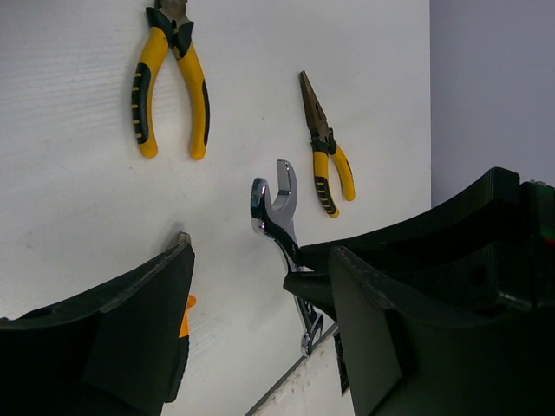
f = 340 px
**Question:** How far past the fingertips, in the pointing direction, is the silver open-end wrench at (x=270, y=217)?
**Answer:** I'd say 19 mm.

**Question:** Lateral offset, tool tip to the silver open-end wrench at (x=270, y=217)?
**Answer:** Just about 4 mm right.

